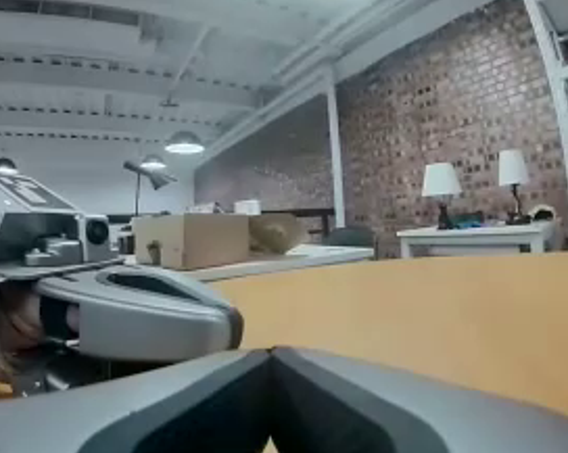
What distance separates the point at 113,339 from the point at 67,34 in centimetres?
310.4

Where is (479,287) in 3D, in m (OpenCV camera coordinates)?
(0.309, 0.103, 0.460)

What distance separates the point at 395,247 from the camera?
2717 millimetres

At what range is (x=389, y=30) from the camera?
8.123 ft

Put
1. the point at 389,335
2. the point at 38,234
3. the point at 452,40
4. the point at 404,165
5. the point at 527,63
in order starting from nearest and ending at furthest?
the point at 38,234
the point at 389,335
the point at 527,63
the point at 452,40
the point at 404,165

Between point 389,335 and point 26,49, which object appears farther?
point 26,49

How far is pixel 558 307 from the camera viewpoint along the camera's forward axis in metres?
0.299

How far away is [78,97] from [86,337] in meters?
4.765

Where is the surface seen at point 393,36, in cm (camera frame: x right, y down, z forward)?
(100.5, -169.5, 245.4)

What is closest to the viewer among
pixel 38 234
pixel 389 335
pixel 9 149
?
pixel 38 234

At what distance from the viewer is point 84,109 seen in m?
3.919

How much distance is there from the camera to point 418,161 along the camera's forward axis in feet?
8.057

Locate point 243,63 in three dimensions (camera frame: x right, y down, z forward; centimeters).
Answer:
(-45.4, -179.3, 318.2)

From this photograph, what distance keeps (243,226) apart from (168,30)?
2821mm

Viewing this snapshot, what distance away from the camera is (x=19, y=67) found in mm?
2700

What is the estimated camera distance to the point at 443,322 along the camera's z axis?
0.335 meters

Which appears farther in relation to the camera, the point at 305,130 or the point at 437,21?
the point at 305,130

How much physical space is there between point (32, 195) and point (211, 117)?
4813 millimetres

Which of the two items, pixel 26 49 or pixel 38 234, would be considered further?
pixel 26 49

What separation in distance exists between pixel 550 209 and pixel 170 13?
2.990m

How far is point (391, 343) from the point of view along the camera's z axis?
29.8 cm

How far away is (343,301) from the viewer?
476 millimetres

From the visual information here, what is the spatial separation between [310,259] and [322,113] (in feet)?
9.384
